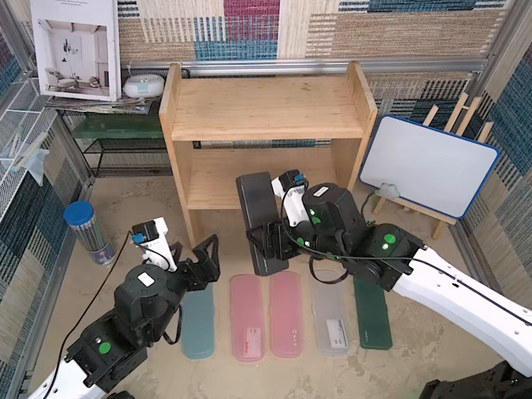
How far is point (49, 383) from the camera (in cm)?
46.5
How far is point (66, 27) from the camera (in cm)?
78.6
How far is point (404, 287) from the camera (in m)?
0.479
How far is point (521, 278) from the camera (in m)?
0.889
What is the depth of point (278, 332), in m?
0.877
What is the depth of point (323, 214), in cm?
51.6
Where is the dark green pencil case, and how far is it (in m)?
(375, 332), 0.862 m
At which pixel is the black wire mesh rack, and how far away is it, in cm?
(105, 157), 120.0 cm
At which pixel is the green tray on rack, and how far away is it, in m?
(93, 126), 1.010 m
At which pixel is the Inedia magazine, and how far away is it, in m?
(76, 4), 0.772 m
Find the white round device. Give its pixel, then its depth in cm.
(142, 85), 87.6 cm
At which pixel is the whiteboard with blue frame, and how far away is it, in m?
(450, 173), 0.923 m
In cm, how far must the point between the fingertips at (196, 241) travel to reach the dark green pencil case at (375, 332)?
49.0
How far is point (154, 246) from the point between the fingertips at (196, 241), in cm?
12.0
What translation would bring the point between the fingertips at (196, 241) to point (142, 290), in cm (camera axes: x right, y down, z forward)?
-4.3, 4.5, -21.0
